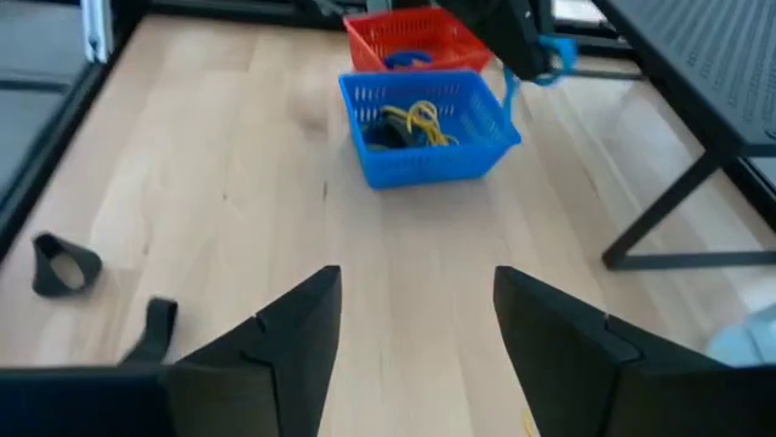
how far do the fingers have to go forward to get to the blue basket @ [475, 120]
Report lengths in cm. In the pointing direction, the distance still to close between the jaws and the blue basket @ [475, 120] is 33.5 cm.
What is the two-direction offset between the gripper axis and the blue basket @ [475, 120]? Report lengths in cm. Along its own axes, the gripper should go toward the blue basket @ [475, 120] by 8.3 cm to the right and 0.4 cm up.
